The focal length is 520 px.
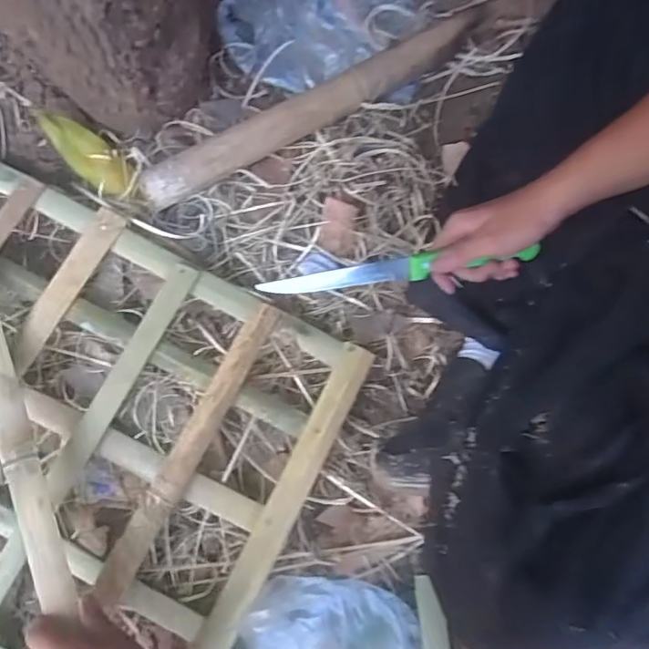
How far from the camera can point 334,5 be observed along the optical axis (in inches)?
25.50

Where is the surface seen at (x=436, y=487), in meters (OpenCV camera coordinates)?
(0.093, 0.136, 0.433)

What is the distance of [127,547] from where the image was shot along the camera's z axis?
1.552 feet

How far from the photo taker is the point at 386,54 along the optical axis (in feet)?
2.008

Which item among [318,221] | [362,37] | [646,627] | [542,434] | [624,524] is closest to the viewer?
[646,627]

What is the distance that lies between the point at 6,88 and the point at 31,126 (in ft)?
0.168

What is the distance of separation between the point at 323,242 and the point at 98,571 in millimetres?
398

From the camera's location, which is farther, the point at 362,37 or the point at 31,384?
the point at 362,37

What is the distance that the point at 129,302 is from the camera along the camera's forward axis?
57.0cm

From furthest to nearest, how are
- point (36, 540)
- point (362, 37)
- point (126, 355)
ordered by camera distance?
point (362, 37) > point (126, 355) > point (36, 540)

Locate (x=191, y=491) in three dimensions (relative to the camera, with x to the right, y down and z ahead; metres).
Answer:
(-0.129, 0.163, 0.505)

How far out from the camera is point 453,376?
1.732ft

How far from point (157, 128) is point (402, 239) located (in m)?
0.314

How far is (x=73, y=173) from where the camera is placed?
58.3cm

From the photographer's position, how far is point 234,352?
0.524 m

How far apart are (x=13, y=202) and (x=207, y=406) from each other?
302 millimetres

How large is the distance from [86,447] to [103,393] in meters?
0.054

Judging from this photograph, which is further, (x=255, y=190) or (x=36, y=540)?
(x=255, y=190)

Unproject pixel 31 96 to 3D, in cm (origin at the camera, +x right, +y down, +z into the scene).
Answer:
(-33.5, -26.1, 59.2)

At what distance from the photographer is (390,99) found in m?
0.636

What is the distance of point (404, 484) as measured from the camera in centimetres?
46.9

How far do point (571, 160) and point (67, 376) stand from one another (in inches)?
20.23
